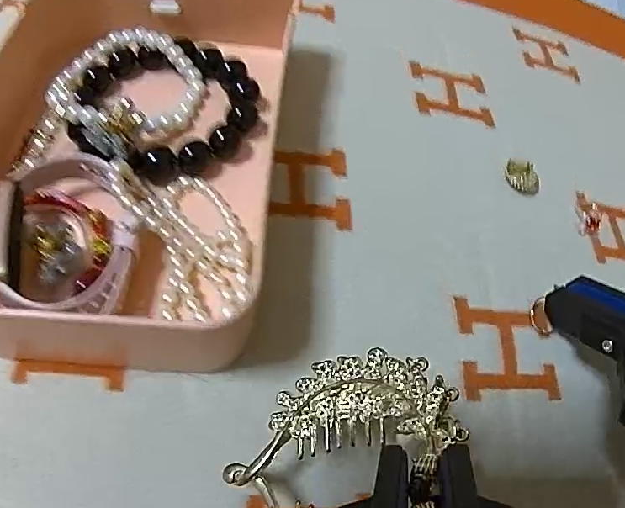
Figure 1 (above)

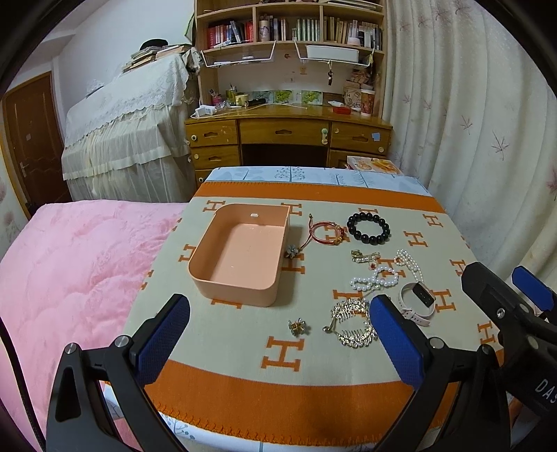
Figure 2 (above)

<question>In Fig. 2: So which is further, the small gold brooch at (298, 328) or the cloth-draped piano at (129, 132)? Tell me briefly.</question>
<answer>The cloth-draped piano is further.</answer>
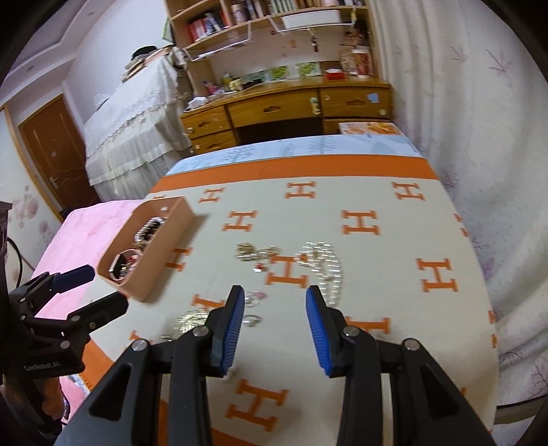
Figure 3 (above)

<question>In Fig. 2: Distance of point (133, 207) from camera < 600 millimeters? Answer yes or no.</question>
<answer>No.</answer>
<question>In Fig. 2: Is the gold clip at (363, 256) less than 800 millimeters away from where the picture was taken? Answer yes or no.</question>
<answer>Yes.</answer>
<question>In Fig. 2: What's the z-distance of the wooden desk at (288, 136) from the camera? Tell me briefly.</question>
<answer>1067 millimeters or so.</answer>
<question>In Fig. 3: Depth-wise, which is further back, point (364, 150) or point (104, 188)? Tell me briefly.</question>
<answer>Point (104, 188) is the farther one.</answer>
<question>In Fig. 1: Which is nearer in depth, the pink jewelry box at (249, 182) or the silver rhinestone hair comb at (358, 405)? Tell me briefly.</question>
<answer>The silver rhinestone hair comb is nearer the lens.</answer>
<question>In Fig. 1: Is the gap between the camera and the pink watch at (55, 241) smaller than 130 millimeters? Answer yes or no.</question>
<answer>No.</answer>
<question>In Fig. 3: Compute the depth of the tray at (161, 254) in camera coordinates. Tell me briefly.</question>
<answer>Close to 279 millimeters.</answer>
